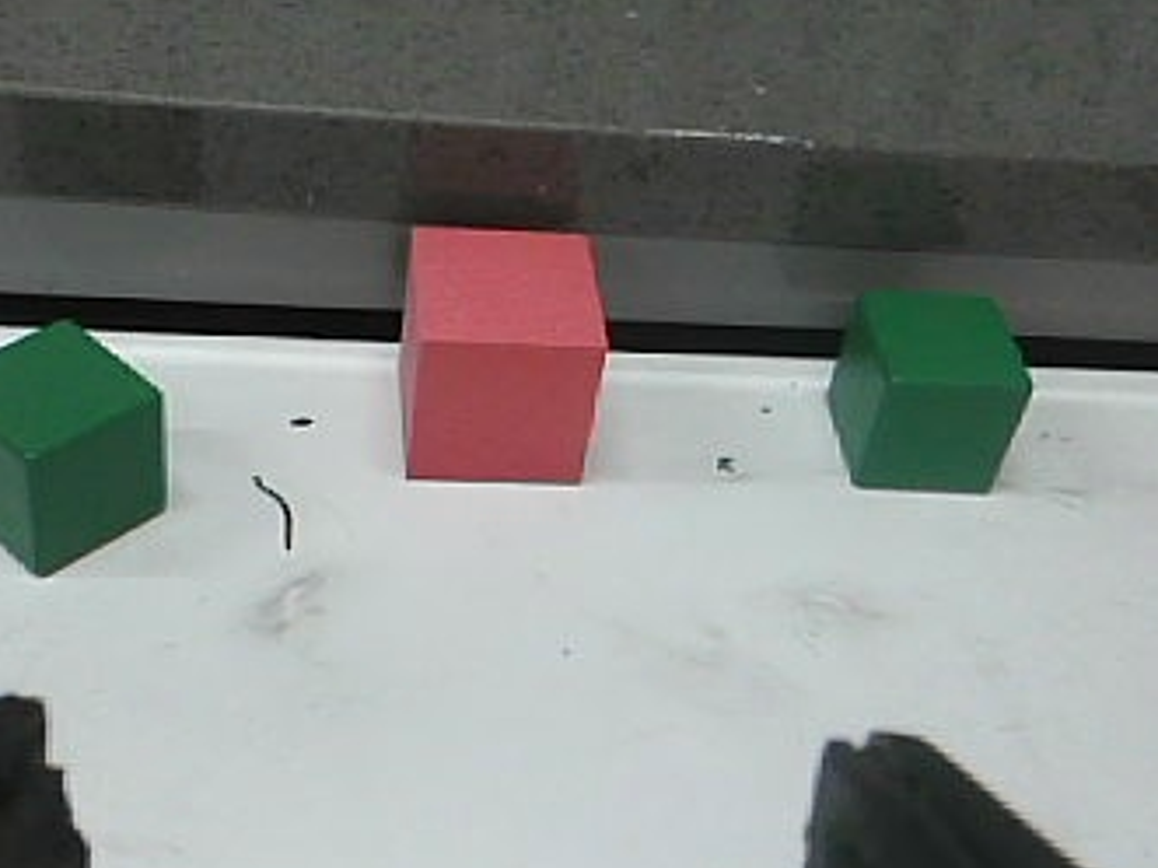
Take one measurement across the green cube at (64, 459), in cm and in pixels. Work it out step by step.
Physical size ≈ 6.6 cm
Edge pixels: (2, 348), (110, 540)
Apparent size = √((110 − 2)² + (540 − 348)²) = 220 px
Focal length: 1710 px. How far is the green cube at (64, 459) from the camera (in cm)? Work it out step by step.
Distance = focal length × physical size / apparent size = 1710 × 6.6 / 220 = 51.3 cm
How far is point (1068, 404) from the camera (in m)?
0.632
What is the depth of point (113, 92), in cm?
54.6
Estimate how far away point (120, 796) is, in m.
0.462
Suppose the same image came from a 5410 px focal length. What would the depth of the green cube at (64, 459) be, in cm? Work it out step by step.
Distance = focal length × physical size / apparent size = 5410 × 6.6 / 220 = 162.3 cm
